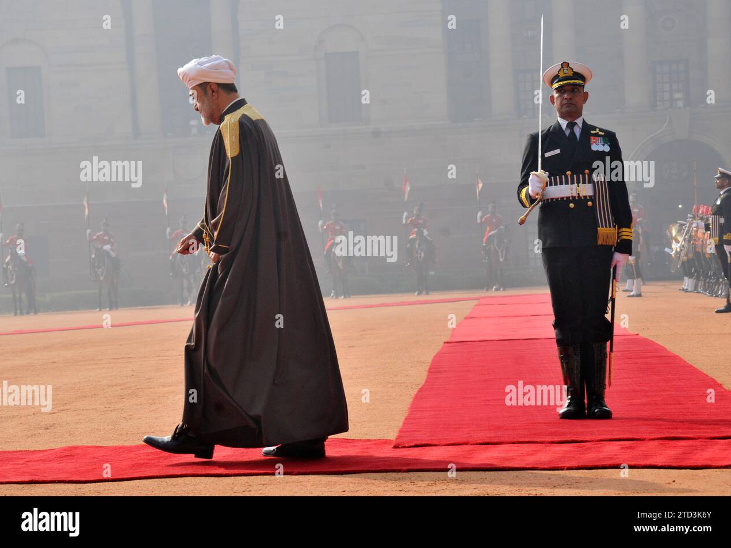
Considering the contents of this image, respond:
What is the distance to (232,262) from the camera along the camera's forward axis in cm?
523

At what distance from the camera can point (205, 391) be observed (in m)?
5.06

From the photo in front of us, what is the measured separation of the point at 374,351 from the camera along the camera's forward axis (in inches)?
463

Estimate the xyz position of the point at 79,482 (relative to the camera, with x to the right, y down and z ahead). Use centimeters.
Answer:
(-131, 95, 471)

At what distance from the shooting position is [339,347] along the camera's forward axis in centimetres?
1270

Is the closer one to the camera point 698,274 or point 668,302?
point 668,302

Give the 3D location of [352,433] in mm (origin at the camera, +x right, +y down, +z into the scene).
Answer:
(-77, 970, 6254)

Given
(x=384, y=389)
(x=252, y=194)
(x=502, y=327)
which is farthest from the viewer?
(x=502, y=327)

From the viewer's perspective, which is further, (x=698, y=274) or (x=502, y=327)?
(x=698, y=274)

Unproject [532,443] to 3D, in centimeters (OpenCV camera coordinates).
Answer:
(85, 86, 525)

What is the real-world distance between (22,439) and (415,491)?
3396 millimetres

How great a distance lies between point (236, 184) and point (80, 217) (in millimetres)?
35220

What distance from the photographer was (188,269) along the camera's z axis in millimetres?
29114

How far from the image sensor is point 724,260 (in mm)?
15519

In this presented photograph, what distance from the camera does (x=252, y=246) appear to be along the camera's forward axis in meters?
5.25

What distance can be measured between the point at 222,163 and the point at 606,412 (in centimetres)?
262

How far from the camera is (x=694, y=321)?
13.7 m

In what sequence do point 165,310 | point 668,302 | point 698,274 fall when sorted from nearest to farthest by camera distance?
point 668,302
point 698,274
point 165,310

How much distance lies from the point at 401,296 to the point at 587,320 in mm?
22931

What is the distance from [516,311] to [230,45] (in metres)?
27.4

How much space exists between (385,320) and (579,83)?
37.4 ft

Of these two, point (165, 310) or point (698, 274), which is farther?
point (165, 310)

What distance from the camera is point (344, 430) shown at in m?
5.18
